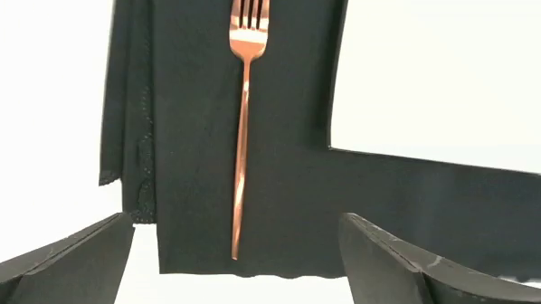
Input: Report the depth value at the fork. [inches]
Output: Estimated at 10.2 in.
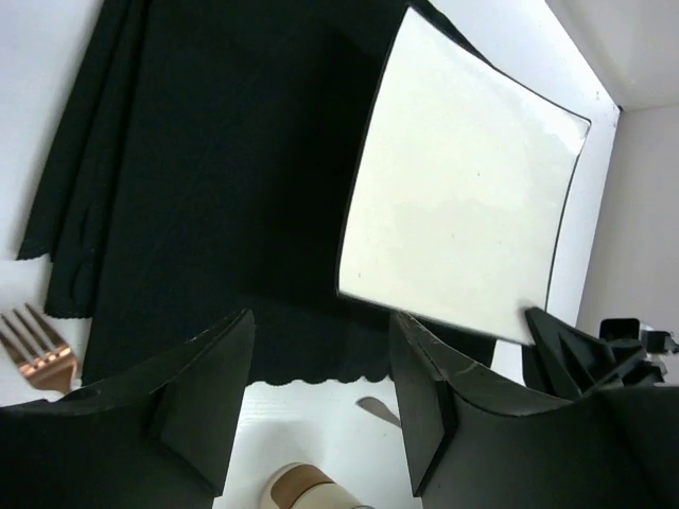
Input: Report the depth value at the fork near (48,366). [inches]
Output: Estimated at 9.6 in.
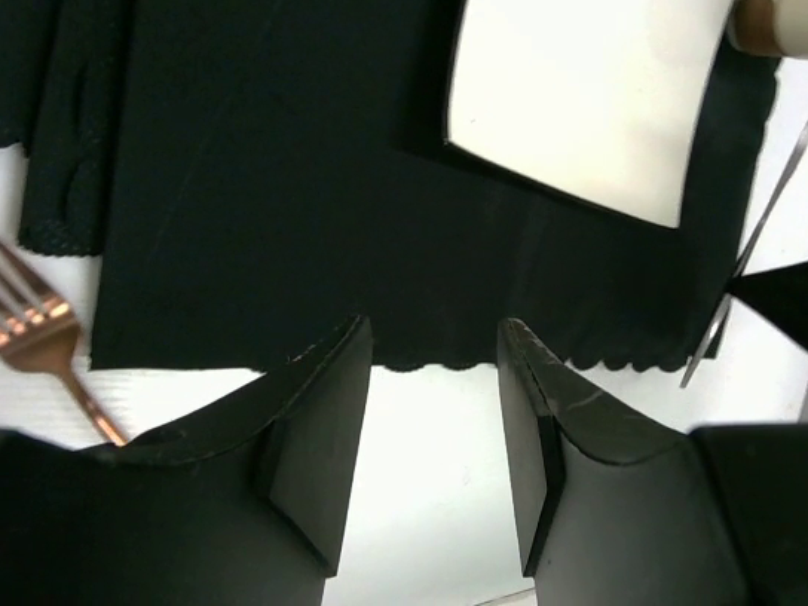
Input: Report the depth value at the fork. [inches]
Output: Estimated at 8.1 in.
